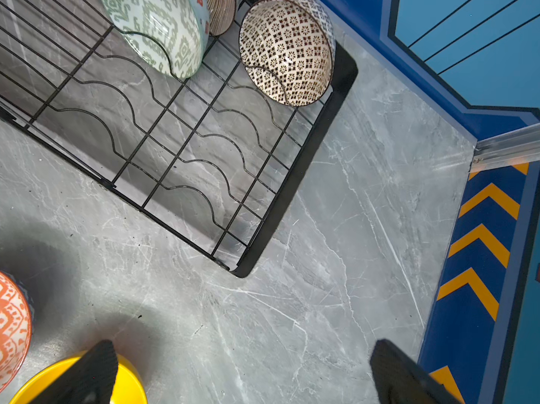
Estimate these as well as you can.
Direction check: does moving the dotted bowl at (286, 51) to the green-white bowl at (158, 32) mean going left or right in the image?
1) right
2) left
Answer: 2
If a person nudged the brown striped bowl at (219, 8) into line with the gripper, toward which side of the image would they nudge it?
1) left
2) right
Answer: 2
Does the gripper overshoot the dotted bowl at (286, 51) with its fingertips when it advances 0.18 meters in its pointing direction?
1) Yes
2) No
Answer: 2
